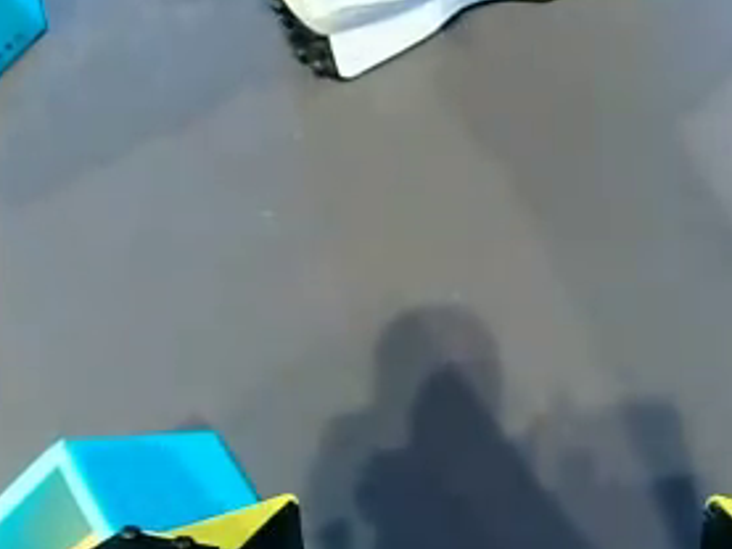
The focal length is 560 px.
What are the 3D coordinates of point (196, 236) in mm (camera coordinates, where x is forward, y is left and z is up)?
(358, 113, 25)

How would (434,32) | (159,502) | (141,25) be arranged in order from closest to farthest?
1. (159,502)
2. (434,32)
3. (141,25)

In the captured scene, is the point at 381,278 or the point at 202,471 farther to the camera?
the point at 381,278

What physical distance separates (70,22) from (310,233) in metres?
0.343

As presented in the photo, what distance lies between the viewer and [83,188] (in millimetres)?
386

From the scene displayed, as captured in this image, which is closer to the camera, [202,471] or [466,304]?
[202,471]

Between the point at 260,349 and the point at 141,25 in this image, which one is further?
the point at 141,25

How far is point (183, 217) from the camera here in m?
0.363

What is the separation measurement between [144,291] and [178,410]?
81 mm

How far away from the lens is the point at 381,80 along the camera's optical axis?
360 mm

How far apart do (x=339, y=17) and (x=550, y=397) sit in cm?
26.1

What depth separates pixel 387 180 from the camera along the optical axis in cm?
34.3

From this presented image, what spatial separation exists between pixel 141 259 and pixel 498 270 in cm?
23.6

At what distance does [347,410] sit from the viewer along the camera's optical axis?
31.7 centimetres

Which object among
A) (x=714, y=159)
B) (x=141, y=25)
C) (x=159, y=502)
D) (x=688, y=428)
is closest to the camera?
(x=159, y=502)

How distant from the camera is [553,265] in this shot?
1.030 feet

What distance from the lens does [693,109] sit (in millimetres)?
319

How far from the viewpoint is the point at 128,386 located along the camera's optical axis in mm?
345

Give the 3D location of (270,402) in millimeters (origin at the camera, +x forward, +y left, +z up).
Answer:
(326, 59, -75)

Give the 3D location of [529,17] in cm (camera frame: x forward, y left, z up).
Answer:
(35.4, -10.7, 18.4)

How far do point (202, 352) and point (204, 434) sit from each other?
0.168 ft

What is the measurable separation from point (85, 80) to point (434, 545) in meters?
0.437

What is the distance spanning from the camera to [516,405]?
0.986 feet
